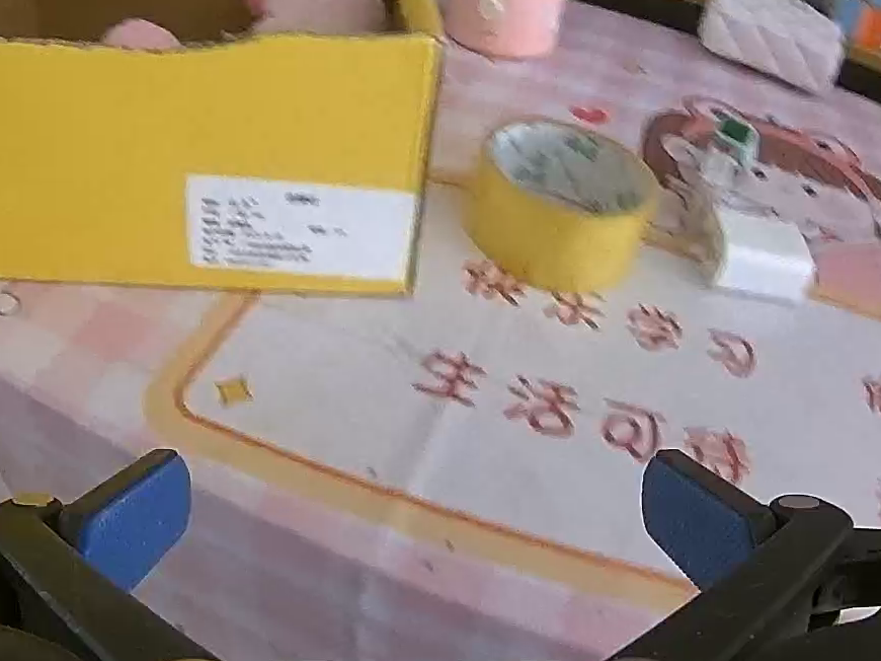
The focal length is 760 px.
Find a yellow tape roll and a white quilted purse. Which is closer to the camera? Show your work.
Yellow tape roll: at (554, 238), depth ≈ 32.3 cm
White quilted purse: at (756, 27), depth ≈ 55.1 cm
Compare the depths: 32.3 < 55.1
Answer: yellow tape roll
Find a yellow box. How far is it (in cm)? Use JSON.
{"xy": [31, 151], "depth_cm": 25.9}
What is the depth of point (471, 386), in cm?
28.6
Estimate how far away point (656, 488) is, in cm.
12.5
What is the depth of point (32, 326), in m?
0.28
